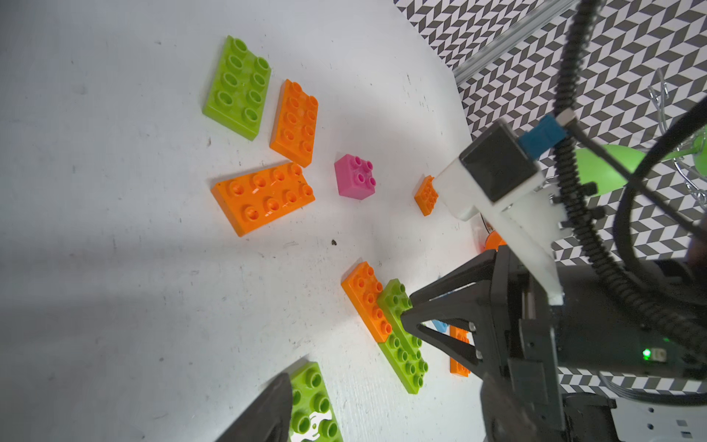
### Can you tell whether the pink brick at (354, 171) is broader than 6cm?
no

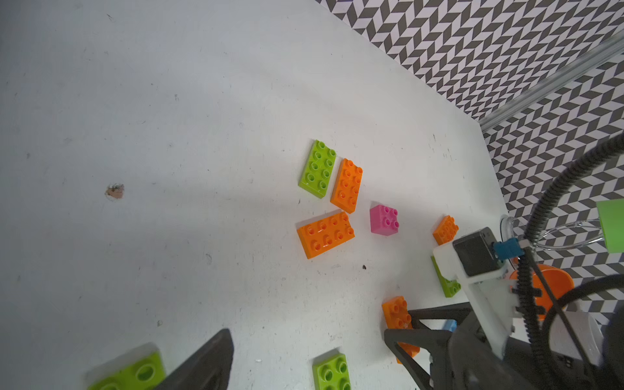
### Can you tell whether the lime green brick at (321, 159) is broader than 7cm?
no

